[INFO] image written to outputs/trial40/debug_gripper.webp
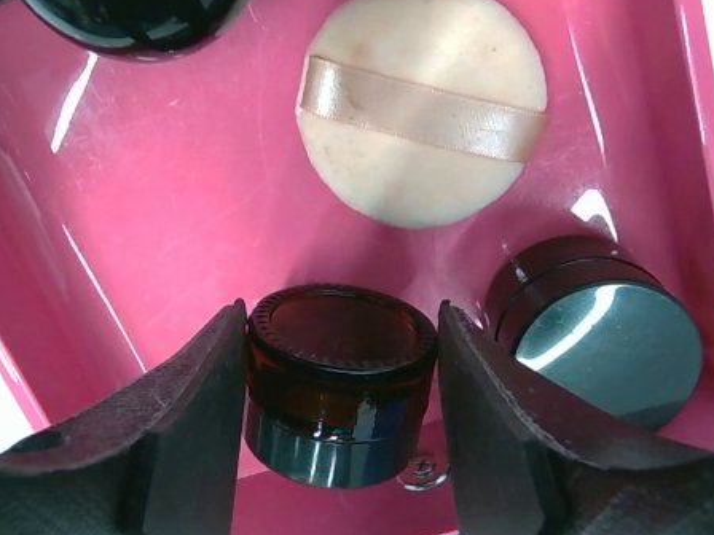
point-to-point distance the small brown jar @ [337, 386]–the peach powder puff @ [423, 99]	7 centimeters
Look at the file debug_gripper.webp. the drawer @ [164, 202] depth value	17 centimeters
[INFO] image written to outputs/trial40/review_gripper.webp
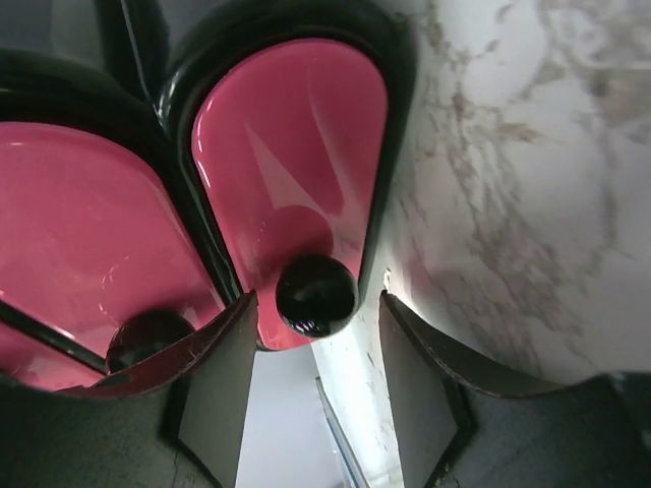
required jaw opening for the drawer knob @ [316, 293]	3 centimeters
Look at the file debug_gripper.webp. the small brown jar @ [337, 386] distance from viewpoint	13 centimeters
